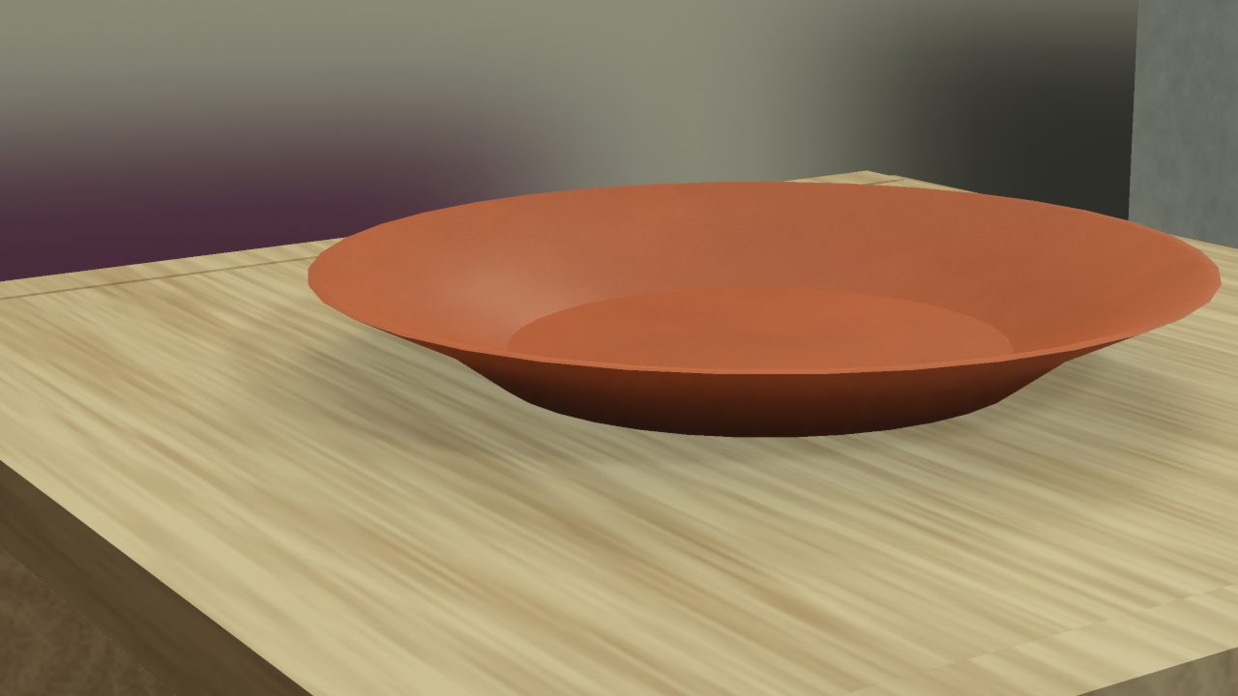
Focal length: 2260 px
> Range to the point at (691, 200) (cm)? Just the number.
53
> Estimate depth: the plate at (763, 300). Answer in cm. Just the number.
50
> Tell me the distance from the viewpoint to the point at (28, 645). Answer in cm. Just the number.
54
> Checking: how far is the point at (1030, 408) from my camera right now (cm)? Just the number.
43
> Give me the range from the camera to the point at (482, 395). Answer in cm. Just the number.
44
